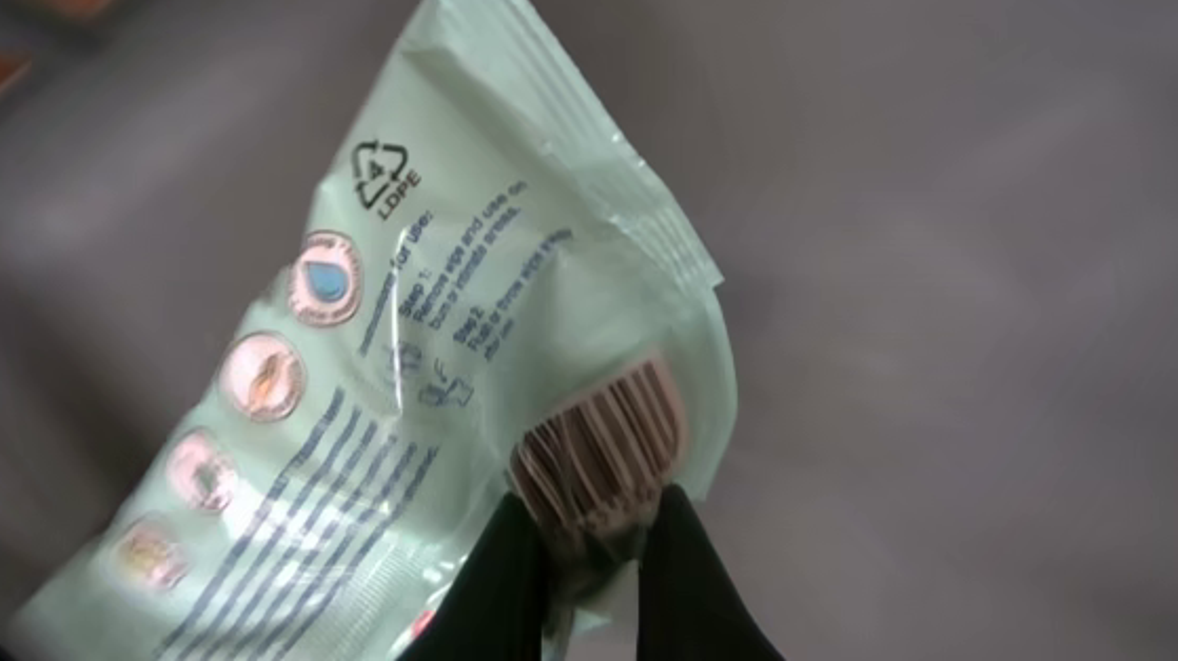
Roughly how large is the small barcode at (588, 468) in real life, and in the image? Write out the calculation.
Real span ~ 2.3 cm
Edges: (529, 506), (681, 411)
Span in pixels = sqrt((681 - 529)**2 + (506 - 411)**2) = 179 px
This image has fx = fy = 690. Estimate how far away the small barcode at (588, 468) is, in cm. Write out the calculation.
Depth = focal length * real span / span in pixels = 690 * 2.3 / 179 = 8.9 cm
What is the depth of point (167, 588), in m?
0.10
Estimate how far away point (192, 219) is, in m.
0.12
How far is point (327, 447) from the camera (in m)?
0.09
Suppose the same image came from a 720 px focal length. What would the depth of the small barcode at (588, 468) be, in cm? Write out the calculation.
Depth = focal length * real span / span in pixels = 720 * 2.3 / 179 = 9.3 cm
